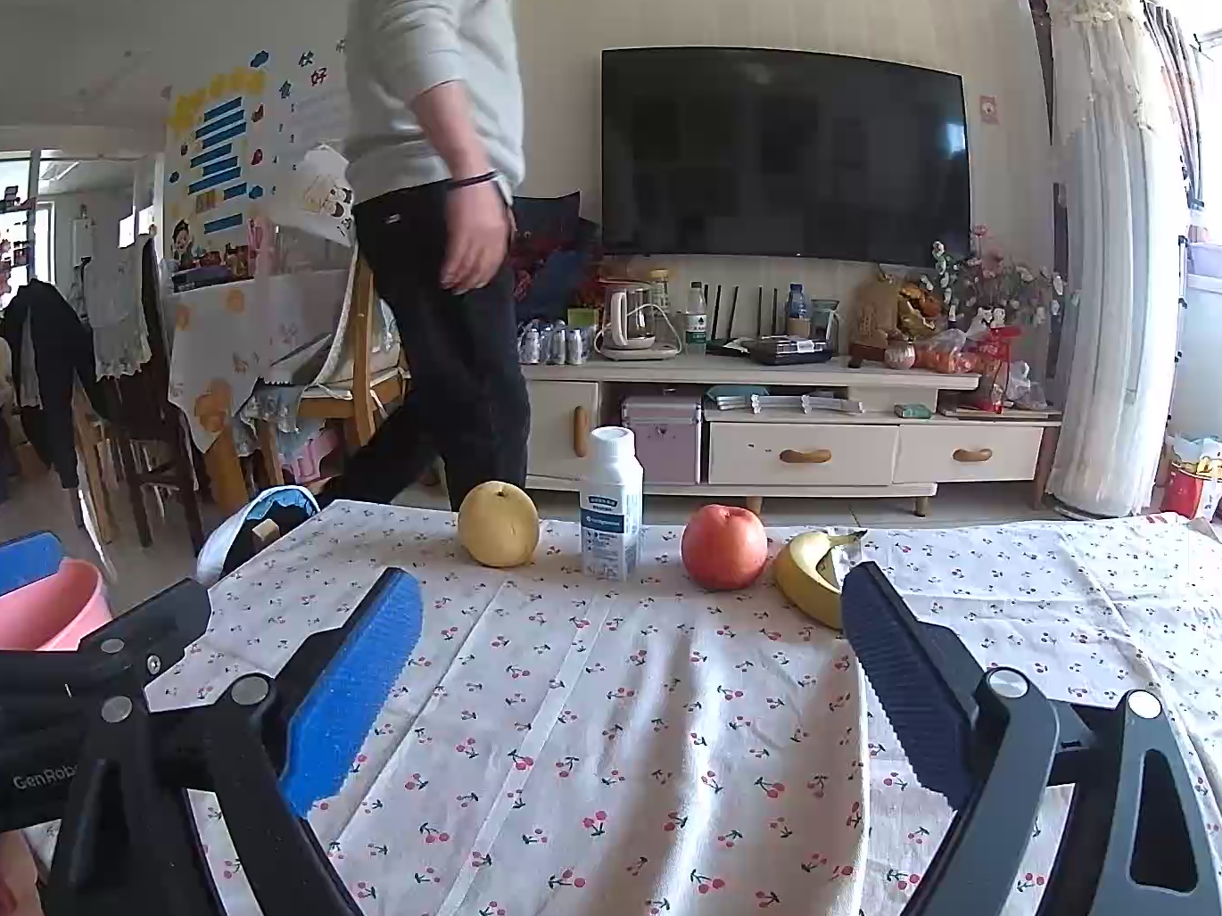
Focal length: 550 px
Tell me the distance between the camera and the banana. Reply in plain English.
42.1 centimetres, roughly.
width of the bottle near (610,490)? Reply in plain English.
5.4 centimetres wide.
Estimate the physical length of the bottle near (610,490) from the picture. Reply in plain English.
14.0 centimetres end to end.
